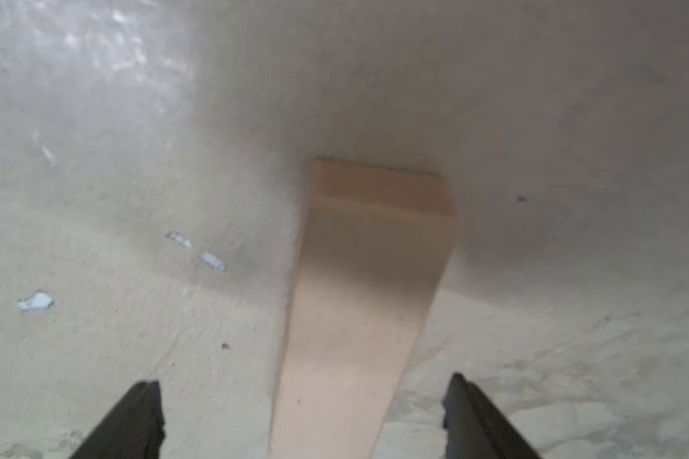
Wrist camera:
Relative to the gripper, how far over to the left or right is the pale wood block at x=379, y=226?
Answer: Right: 14 mm
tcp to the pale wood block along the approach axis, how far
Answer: 8 mm
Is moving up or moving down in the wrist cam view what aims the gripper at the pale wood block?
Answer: Up
